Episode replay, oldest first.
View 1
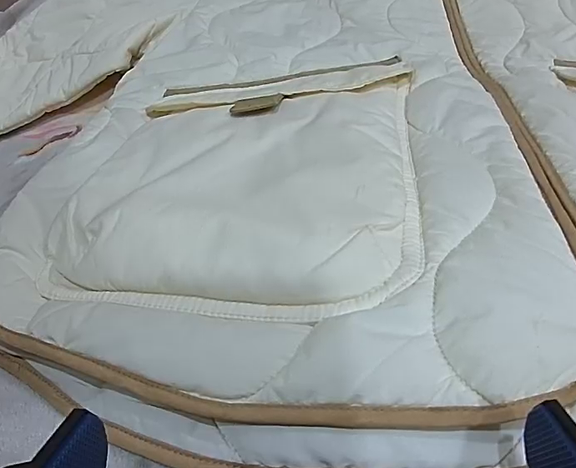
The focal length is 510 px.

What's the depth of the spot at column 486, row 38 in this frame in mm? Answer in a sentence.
The spot at column 486, row 38 has a depth from the camera of 338 mm.

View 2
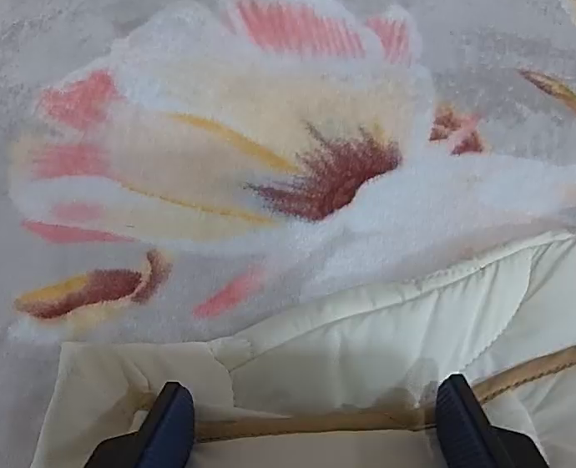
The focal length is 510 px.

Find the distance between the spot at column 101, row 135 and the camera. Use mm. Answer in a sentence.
The spot at column 101, row 135 sits 204 mm from the camera.

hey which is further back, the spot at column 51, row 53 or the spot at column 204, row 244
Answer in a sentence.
Between the spot at column 51, row 53 and the spot at column 204, row 244, the greater distance from the camera belongs to the spot at column 51, row 53.

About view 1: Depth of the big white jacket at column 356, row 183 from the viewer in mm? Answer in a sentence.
Relative to the camera, the big white jacket at column 356, row 183 sits at a depth of 200 mm.

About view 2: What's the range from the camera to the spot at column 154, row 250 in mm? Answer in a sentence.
The depth of the spot at column 154, row 250 is 172 mm.

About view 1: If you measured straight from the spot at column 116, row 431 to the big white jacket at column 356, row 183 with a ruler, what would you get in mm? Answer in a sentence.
From the spot at column 116, row 431 to the big white jacket at column 356, row 183 it is 127 mm.

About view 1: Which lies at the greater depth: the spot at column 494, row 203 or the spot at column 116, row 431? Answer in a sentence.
As for the spot at column 494, row 203 and the spot at column 116, row 431, the farther away is the spot at column 494, row 203.

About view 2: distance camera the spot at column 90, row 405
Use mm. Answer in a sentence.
From the lens, the spot at column 90, row 405 is about 125 mm away.

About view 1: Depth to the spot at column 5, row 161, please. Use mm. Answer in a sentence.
Relative to the camera, the spot at column 5, row 161 sits at a depth of 347 mm.

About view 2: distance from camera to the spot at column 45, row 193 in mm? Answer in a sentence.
In camera coordinates, the spot at column 45, row 193 has a depth of 192 mm.

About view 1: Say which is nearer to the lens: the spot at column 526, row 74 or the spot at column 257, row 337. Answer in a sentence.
When the spot at column 526, row 74 and the spot at column 257, row 337 are compared by distance to the camera, the closer is the spot at column 257, row 337.

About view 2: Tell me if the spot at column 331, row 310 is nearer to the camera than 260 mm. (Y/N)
Y.

